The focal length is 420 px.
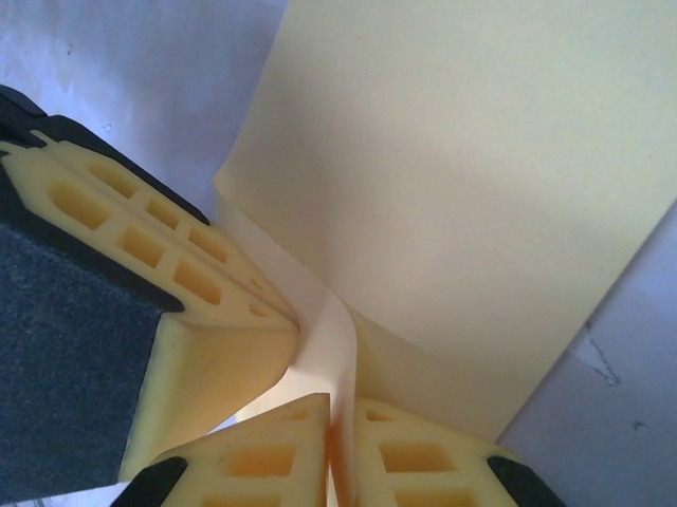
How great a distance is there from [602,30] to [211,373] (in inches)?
3.46

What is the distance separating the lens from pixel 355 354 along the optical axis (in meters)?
0.09

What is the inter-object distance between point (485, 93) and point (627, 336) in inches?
1.93

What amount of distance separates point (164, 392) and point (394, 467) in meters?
0.04

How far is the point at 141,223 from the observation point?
3.12 inches

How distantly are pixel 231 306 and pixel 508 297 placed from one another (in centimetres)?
5.2

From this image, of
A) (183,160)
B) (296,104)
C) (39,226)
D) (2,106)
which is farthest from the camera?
(183,160)

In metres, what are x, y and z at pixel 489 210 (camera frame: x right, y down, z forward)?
(0.028, -0.009, 0.078)

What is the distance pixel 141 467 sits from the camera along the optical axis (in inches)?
2.84

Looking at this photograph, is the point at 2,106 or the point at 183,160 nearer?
the point at 2,106

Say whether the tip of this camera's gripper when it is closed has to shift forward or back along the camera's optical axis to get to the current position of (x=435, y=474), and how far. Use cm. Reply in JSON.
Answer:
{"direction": "back", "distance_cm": 3.3}

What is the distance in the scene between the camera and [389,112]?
9.1cm

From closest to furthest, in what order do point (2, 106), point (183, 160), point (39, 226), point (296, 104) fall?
1. point (39, 226)
2. point (2, 106)
3. point (296, 104)
4. point (183, 160)

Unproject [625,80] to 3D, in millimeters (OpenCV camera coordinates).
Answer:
(46, -28, 65)

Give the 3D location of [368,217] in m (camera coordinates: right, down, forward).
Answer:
(0.007, -0.009, 0.094)

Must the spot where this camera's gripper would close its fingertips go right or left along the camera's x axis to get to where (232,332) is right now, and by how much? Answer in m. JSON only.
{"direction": "left", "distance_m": 0.019}

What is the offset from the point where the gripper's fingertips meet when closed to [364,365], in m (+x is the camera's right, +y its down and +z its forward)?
(0.005, -0.011, 0.001)

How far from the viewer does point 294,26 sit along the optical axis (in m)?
0.11

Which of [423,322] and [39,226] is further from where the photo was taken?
[423,322]

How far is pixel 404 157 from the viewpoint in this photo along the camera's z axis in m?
0.09

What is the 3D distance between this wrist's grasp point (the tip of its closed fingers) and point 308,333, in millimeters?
21

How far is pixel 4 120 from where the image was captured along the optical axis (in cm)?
7.5

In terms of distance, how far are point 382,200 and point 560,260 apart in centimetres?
3.8

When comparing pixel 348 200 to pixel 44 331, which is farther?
pixel 348 200

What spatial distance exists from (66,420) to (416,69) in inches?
3.58

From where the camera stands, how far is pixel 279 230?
0.11m

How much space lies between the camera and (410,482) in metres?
0.06
